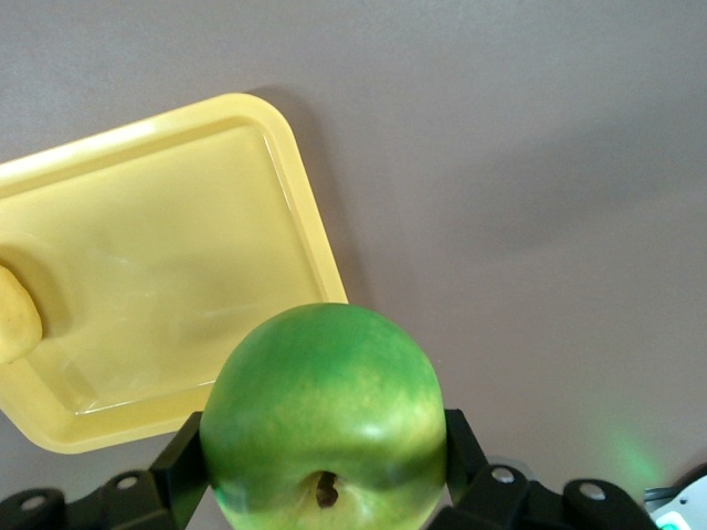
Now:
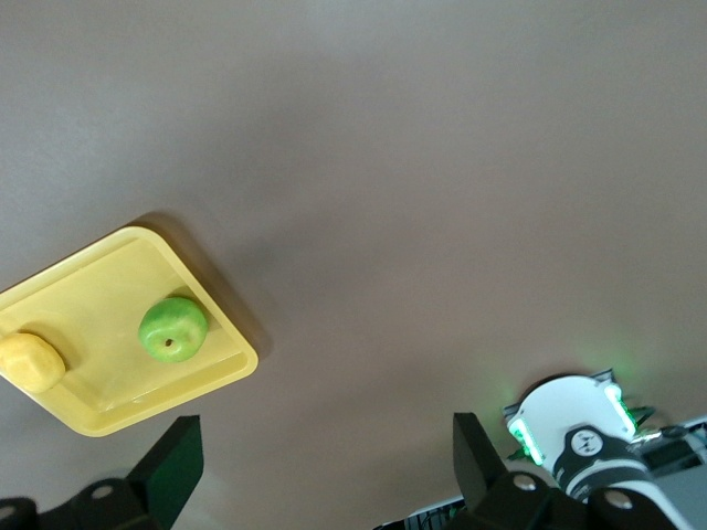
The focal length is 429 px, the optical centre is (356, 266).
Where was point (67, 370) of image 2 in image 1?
[44, 337]
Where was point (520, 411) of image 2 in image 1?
[679, 500]
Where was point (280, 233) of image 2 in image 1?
[463, 169]
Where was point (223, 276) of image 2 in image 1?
[348, 225]
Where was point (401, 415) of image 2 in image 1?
hidden
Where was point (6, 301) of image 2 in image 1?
out of view
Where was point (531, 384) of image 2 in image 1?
[699, 463]
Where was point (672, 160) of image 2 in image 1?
out of view
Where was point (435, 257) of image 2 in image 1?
[664, 256]
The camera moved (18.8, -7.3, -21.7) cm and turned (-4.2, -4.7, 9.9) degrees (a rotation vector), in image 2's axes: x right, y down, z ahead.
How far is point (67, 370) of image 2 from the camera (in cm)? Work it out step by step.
Match in image 1: (44, 337)
Lens distortion: small
Corrected for the turn = (44, 337) rotated by (4.2, 4.7, -9.9) degrees = (111, 348)
Parallax in x = 111 - 67 = 44 px
Pixels from centre = 111 - 356 = -245 px
Depth = (focal length × move right - pixels from centre × move ahead) / parallax = (429 × 18.8 - (-245) × (-21.7)) / 44 = (8065.2 - 5316.5) / 44 = 2748.7 / 44 = 62.5 cm
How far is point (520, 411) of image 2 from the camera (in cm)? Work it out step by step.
Match in image 1: (679, 500)
Lens distortion: small
Corrected for the turn = (679, 500) rotated by (4.2, 4.7, -9.9) degrees = (761, 412)
Parallax in x = 761 - 520 = 241 px
Pixels from centre = 761 - 356 = 405 px
Depth = (focal length × move right - pixels from centre × move ahead) / parallax = (429 × 18.8 - 405 × (-21.7)) / 241 = (8065.2 - (-8788.5)) / 241 = 16853.7 / 241 = 69.9 cm
